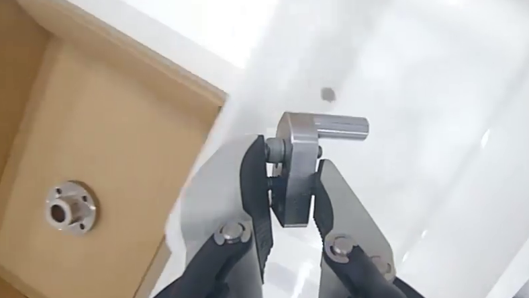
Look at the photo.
In a left-right mirrored copy of the photo, which side of the stub shaft is the round metal flange on, right or left? right
If the camera focused exactly on the stub shaft, would the round metal flange be blurred because it lies behind the focus or in front of the focus? behind the focus
If this image were mirrored left-to-right, would the round metal flange then be to the right or left of the stub shaft? right
Flicking between left and right images of a stereo camera here, which would appear to jump more: the stub shaft or the round metal flange? the stub shaft
